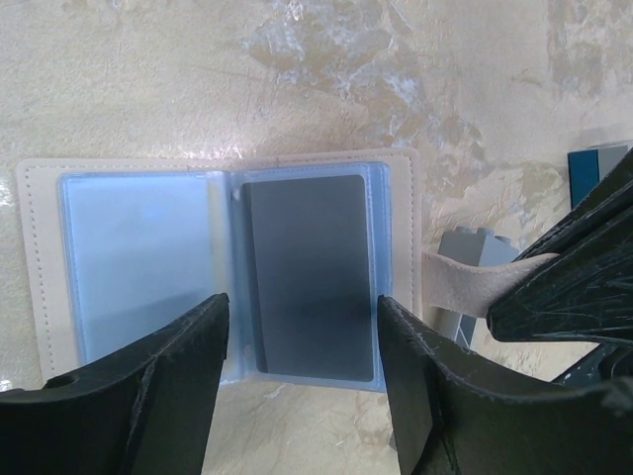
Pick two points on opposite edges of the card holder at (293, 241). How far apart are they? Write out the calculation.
True size: about 12.5 cm
Edges: (69, 276), (391, 276)
Size in pixels = 391 - 69 = 322 px
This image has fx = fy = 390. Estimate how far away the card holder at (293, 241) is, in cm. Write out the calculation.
Distance = focal length * true size / size in pixels = 390 * 12.5 / 322 = 15.1 cm
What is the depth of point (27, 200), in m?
0.14
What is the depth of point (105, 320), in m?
0.15
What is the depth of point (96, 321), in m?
0.15
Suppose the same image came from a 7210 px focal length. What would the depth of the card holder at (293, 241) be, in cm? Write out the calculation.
Distance = focal length * true size / size in pixels = 7210 * 12.5 / 322 = 279.9 cm
